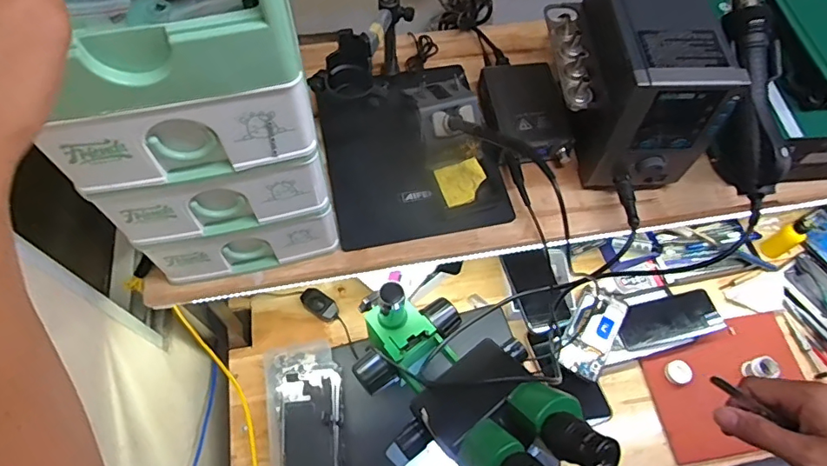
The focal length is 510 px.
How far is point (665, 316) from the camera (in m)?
0.812
